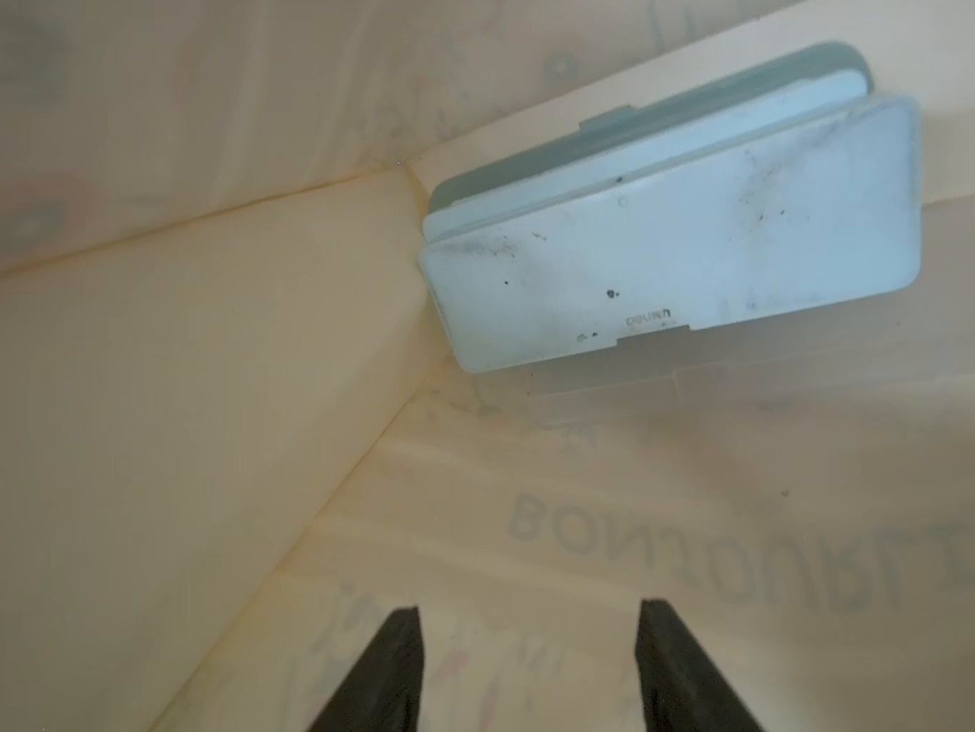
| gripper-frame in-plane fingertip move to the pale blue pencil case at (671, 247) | right by 2.3 inches / up by 1.7 inches |
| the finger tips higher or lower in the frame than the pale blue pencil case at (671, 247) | lower |
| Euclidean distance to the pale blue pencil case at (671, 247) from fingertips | 5.9 inches |
